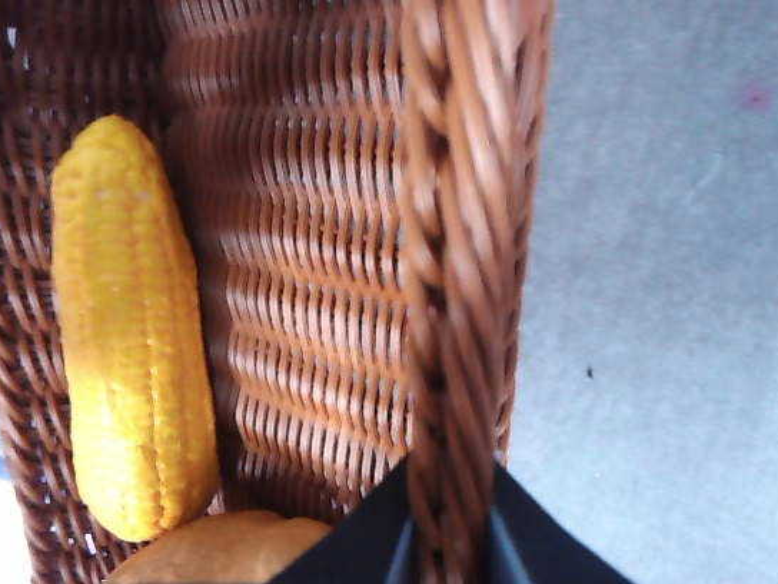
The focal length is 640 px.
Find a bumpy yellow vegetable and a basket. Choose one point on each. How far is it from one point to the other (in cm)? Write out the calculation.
Bumpy yellow vegetable: pixel (125, 272), depth: about 18.5 cm
Basket: pixel (348, 142), depth: about 17.1 cm
Difference across the image: about 7.4 cm
Depth difference = 18.5 - 17.1 = 1.4 cm
Distance = sqrt(difference across the image^2 + depth difference^2) = sqrt(7.4^2 + 1.4^2) = 7.5 cm
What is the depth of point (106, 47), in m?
0.208
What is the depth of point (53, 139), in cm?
20.2
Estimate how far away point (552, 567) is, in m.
0.085
